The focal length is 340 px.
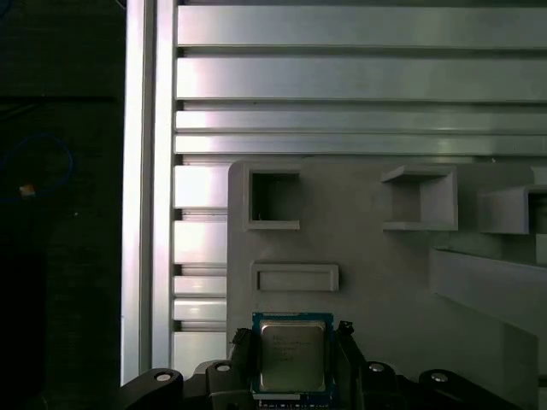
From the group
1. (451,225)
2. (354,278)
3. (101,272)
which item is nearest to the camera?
(451,225)

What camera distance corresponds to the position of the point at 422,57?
0.818ft

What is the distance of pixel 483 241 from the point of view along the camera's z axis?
0.237m

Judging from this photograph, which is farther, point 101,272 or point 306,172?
point 101,272

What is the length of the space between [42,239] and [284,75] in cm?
116.9

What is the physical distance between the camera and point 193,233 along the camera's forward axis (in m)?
0.245

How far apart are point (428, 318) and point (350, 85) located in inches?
6.90

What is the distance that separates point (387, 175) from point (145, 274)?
184mm

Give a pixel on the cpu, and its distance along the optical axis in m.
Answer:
[292, 357], 0.152 m

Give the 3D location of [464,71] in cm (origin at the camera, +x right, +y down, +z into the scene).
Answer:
(14.2, -10.2, 24.8)

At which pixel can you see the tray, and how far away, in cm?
(385,283), 23.6 cm

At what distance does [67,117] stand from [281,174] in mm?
1183

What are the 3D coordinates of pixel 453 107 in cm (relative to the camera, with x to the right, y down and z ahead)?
(13.4, -7.6, 24.8)

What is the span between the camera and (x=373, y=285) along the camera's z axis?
0.236m

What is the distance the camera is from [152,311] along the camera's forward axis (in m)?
0.245

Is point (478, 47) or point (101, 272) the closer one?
point (478, 47)

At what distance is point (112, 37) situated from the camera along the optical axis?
1129 mm

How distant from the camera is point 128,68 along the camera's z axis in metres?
0.248

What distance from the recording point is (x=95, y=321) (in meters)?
1.096
